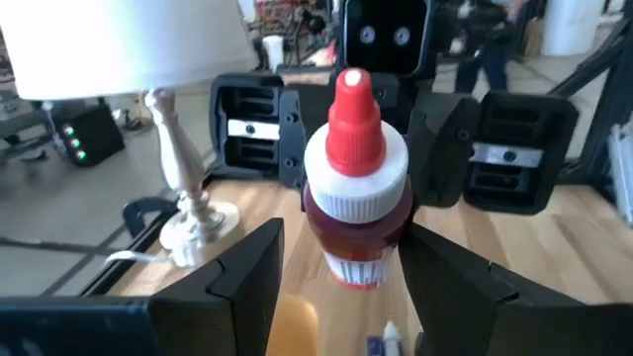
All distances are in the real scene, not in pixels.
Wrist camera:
So how far is point x=21, y=255 from point x=345, y=223?
Answer:
Approximately 281.5 cm.
So how far is point x=25, y=206 from point x=378, y=144?
Answer:
Approximately 359.2 cm.
So how far is point x=262, y=334 from point x=57, y=140?
Answer:
Approximately 410.4 cm.
Point x=25, y=206: more than 200 cm from the lens or not? Reply YES or NO.
Answer:
YES.
What distance separates point x=345, y=223 from the camera?
Answer:
Approximately 8.9 cm.
What depth would a depth sensor at the camera report for point x=21, y=255?
Answer:
Approximately 206.7 cm.
